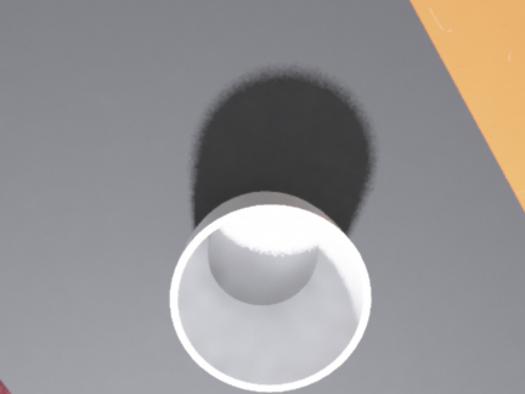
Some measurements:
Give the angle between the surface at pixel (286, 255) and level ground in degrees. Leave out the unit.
0

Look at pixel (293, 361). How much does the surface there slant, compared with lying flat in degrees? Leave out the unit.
88

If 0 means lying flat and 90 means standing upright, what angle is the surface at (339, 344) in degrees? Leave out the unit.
89

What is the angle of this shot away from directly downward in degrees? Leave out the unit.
12

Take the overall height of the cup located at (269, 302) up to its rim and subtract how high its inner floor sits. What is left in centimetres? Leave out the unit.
6.4

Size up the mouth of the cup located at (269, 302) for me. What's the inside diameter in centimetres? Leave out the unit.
7.6

